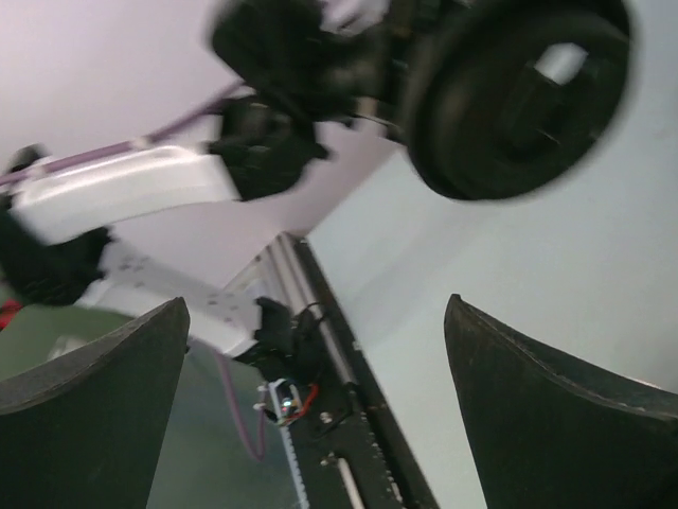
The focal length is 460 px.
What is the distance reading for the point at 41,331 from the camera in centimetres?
81.9

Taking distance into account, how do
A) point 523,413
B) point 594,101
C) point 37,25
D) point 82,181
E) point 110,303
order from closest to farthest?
point 523,413
point 594,101
point 82,181
point 110,303
point 37,25

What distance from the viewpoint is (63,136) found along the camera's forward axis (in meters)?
0.66

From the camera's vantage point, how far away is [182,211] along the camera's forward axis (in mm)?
794

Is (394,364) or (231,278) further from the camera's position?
(231,278)

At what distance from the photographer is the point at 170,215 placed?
78.9cm

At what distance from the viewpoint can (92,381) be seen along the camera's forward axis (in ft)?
0.27

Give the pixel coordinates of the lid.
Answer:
(514, 95)

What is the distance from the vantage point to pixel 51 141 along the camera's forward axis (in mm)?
657

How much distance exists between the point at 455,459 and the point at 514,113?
0.42 metres

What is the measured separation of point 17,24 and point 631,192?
0.77 m

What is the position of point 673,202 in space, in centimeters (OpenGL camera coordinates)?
(34.1, 5.4, -47.7)

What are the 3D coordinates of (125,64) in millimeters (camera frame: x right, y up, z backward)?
(-302, 269, -630)

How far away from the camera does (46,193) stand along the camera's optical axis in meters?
0.33

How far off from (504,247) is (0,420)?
574mm

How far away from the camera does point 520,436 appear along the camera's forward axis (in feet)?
0.31

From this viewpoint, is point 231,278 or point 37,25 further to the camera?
point 231,278

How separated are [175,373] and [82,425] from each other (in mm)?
53
